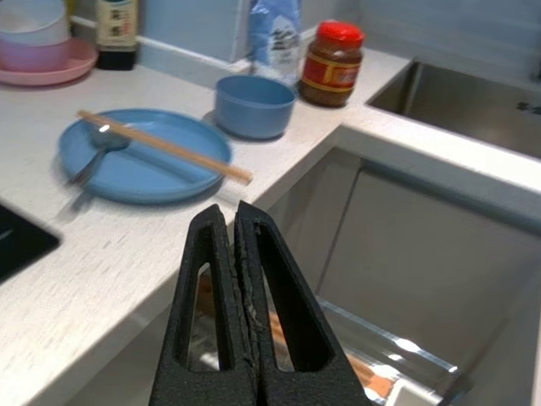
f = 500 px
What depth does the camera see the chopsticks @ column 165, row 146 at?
56.2 centimetres

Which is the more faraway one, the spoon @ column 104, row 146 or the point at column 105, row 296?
the spoon @ column 104, row 146

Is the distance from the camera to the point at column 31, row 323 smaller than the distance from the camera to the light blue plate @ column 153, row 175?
yep

